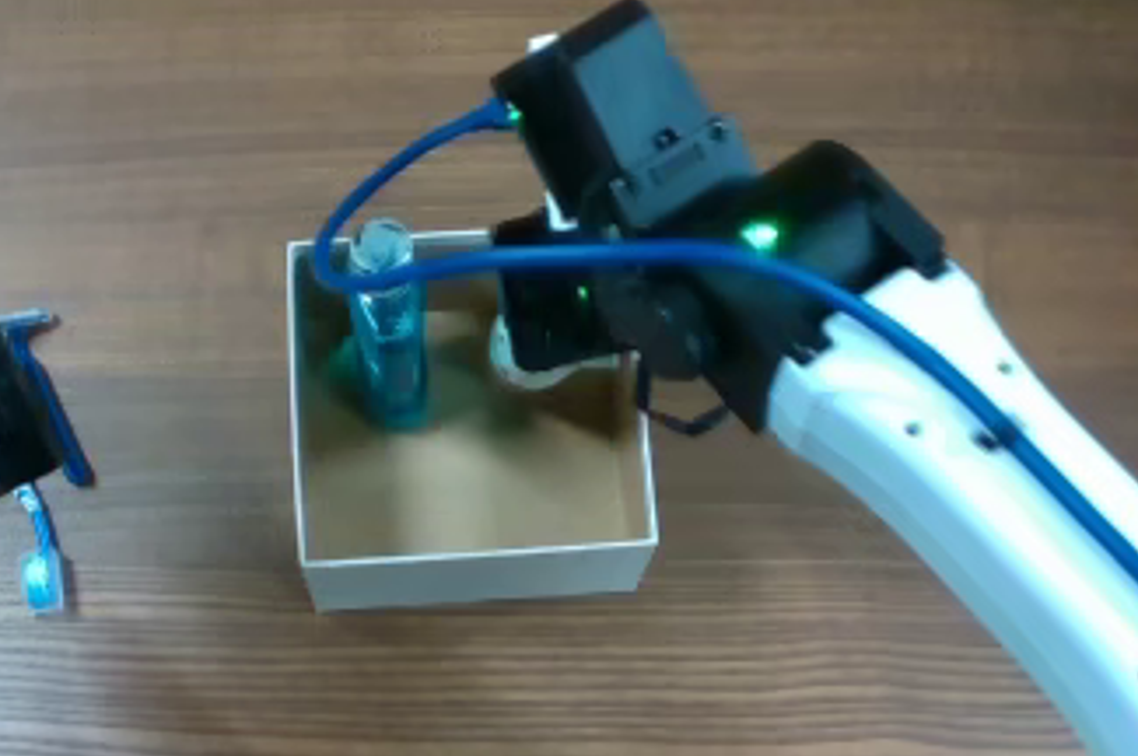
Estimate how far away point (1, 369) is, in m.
0.640
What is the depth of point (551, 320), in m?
0.668
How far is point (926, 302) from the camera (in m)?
0.478
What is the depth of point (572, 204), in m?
0.572
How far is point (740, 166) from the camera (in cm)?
54.8
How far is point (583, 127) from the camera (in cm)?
55.1
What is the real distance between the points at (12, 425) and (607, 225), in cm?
24.8
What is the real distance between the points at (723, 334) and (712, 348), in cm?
0.6
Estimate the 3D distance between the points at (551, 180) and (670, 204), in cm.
5.2
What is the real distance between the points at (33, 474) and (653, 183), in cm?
27.4
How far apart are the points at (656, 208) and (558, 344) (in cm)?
13.6
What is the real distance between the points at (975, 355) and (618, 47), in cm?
15.8
